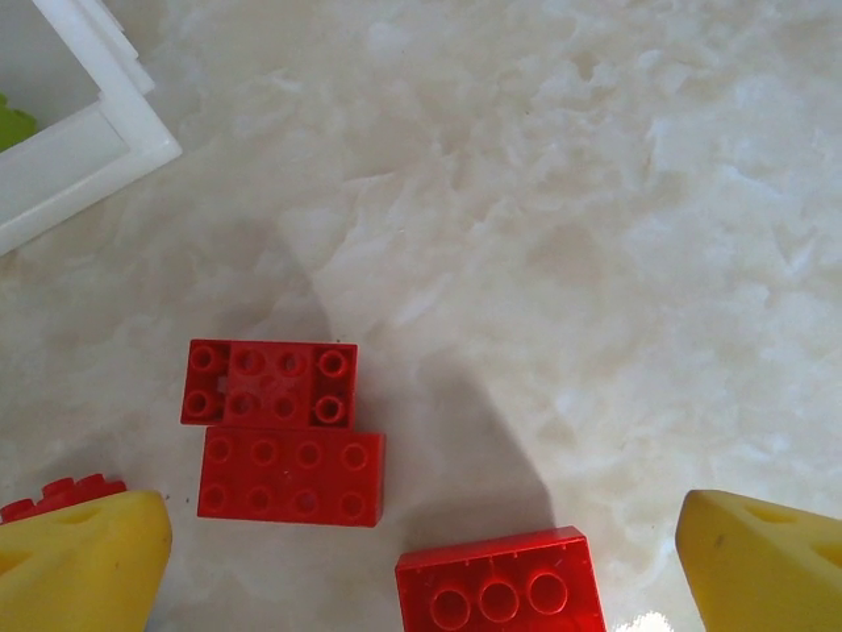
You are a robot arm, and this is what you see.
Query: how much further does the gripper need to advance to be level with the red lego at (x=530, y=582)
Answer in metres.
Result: 0.045 metres
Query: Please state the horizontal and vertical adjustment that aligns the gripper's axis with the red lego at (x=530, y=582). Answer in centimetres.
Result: right by 3.5 centimetres, then down by 7.7 centimetres
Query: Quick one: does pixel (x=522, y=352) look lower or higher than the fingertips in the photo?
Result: higher
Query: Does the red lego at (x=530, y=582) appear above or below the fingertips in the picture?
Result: below
